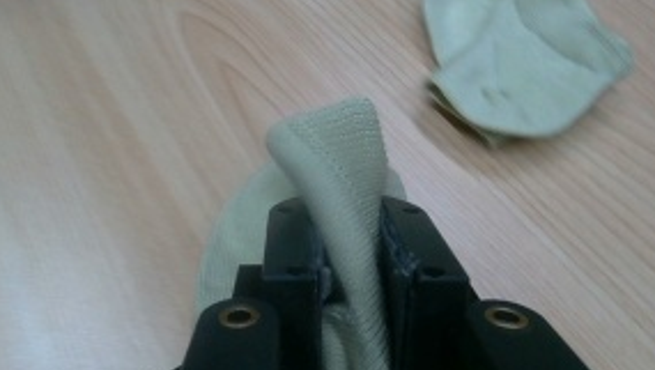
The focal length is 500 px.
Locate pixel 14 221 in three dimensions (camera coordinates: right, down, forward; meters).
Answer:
(-0.112, 0.013, 0.170)

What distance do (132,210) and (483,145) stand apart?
0.138 m

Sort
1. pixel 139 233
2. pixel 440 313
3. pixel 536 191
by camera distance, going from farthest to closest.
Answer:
pixel 536 191 > pixel 139 233 > pixel 440 313

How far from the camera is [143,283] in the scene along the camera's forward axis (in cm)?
16.1

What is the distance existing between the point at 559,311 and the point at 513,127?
0.229 feet

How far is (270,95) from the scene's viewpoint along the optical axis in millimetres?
213

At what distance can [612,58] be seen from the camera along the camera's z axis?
0.737ft

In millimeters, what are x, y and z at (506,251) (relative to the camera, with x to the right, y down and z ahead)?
(62, 24, 178)

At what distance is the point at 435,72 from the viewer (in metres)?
0.212

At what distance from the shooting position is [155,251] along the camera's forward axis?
167mm

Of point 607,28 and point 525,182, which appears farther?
point 607,28

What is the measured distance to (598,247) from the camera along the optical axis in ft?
0.598

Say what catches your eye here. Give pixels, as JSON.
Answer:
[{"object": "pale green cloth", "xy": [341, 159]}]

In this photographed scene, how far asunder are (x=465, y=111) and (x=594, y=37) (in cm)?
8.2

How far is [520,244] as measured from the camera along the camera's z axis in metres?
0.180

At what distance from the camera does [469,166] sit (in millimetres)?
199

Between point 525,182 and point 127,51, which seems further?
point 127,51

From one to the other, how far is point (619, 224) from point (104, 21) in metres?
0.235
